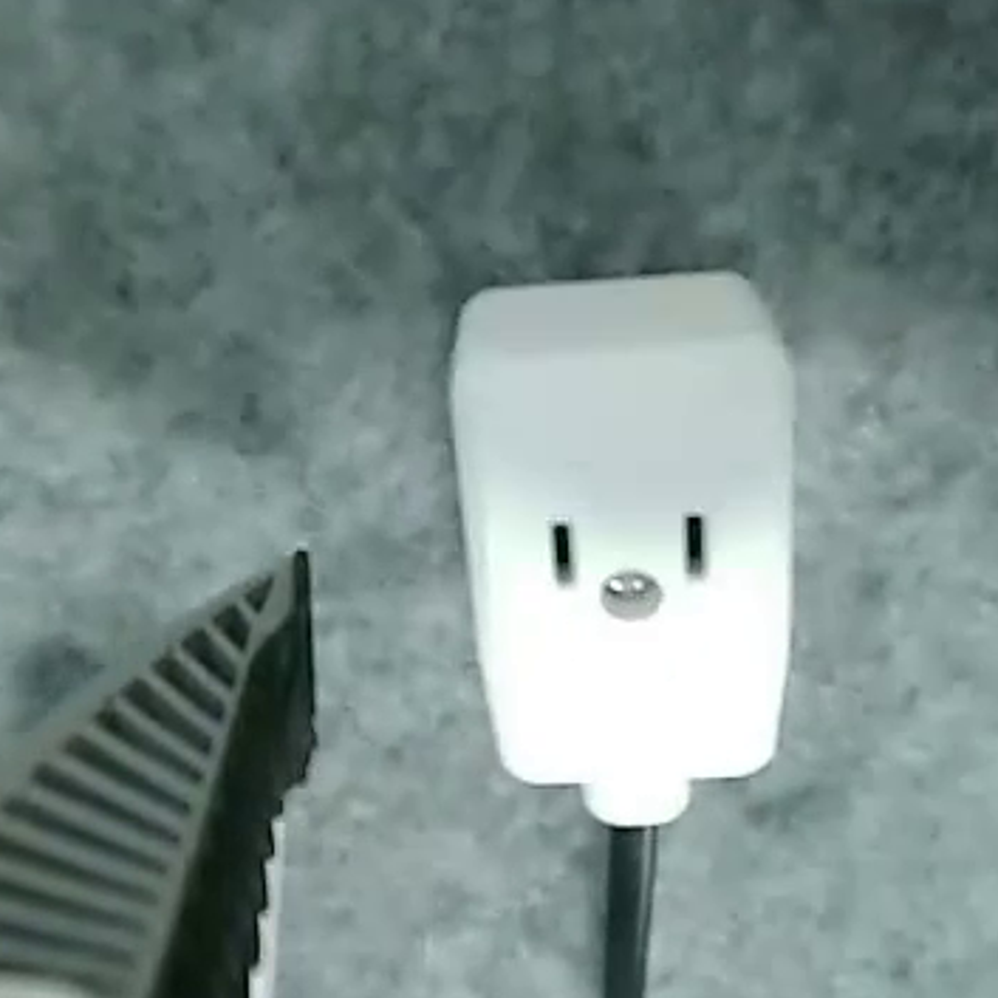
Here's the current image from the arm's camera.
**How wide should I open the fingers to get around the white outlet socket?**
3.0 cm

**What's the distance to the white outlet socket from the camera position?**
11.9 cm

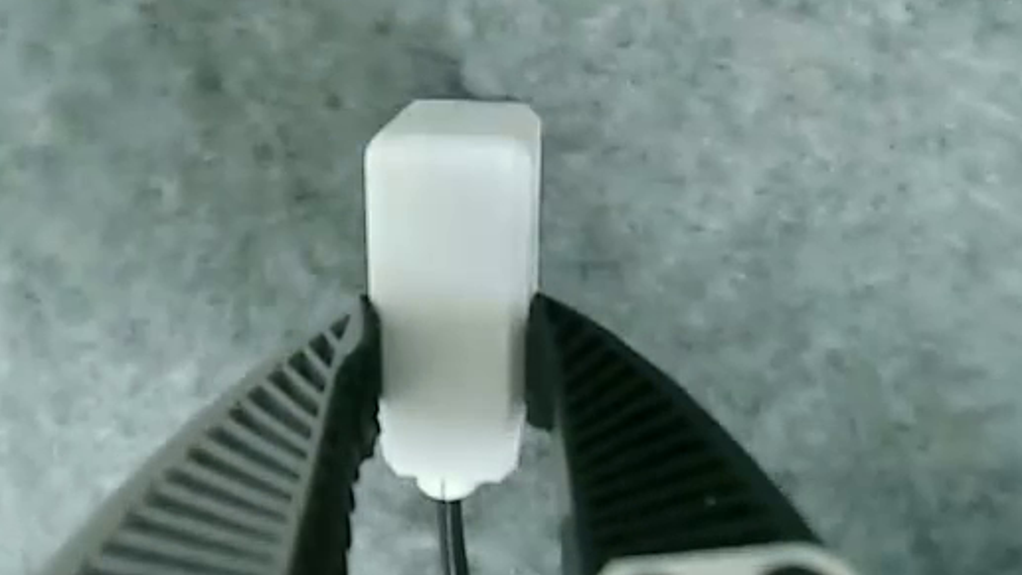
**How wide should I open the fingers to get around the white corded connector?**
2.2 cm

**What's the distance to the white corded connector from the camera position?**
11.5 cm

